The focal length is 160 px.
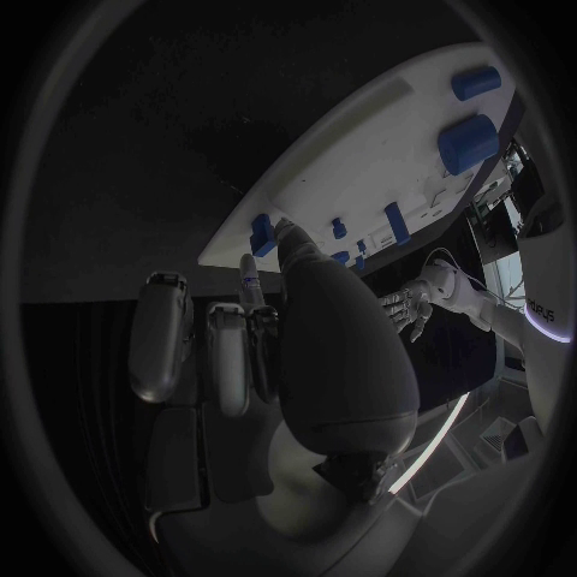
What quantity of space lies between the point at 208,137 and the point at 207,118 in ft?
0.03

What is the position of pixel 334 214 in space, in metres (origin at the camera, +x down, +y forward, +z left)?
(-0.055, 0.140, -0.046)

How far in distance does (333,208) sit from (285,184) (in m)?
0.06

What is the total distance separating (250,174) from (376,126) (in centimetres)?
8.6

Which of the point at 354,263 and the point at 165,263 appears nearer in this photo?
the point at 165,263

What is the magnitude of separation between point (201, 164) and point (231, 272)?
0.16 metres

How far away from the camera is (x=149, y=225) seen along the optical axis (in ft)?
0.34

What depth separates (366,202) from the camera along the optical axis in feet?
0.44

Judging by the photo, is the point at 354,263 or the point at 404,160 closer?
the point at 404,160

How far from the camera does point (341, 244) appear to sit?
0.26m

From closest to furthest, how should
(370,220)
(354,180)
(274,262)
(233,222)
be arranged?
(354,180)
(233,222)
(370,220)
(274,262)

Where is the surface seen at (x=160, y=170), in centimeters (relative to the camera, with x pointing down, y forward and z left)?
(-5.9, 7.2, 7.8)

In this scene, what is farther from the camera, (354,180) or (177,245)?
(177,245)

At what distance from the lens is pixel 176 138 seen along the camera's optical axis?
6.2 centimetres

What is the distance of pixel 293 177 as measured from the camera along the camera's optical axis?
9.3 cm

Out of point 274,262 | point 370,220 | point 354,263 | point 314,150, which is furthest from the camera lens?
point 354,263

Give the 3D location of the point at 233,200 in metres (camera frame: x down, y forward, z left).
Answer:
(-0.057, 0.119, 0.042)

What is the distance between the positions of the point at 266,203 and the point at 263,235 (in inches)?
0.82

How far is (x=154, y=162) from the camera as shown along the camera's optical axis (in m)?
0.07

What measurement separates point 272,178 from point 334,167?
0.139 feet

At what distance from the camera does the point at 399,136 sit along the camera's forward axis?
7.2 centimetres

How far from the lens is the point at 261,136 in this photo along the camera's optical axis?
8.1cm

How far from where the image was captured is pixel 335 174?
0.317ft
